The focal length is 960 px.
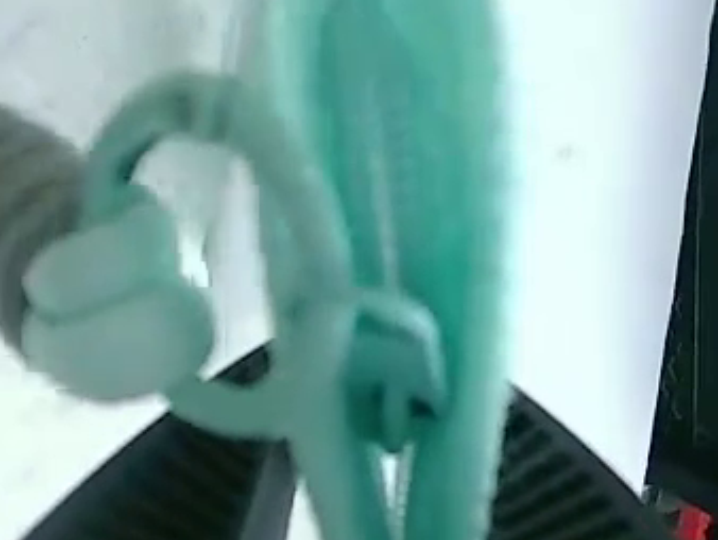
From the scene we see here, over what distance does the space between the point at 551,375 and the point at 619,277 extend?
64 mm

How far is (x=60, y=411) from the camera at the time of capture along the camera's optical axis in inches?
10.94

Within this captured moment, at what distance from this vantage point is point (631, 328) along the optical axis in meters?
0.470

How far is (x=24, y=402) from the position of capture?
27.1 centimetres

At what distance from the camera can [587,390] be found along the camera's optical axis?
0.452 m

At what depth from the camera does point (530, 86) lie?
39.5cm

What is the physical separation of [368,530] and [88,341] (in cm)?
3.5

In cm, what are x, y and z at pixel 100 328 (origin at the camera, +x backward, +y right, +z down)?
(-9.8, -2.6, 0.6)

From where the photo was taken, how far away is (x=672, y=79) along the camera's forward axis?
0.464 metres

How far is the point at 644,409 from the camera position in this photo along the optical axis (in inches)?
19.18

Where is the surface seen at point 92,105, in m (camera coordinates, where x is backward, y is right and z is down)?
(-0.271, -0.074, -0.046)

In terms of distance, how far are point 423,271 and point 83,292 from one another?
35mm

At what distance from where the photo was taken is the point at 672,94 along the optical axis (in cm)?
46.6

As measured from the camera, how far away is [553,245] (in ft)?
1.375

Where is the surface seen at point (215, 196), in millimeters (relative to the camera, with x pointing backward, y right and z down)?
(-300, -44, -23)

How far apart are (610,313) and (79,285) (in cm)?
38.8

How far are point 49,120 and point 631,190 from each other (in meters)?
0.287
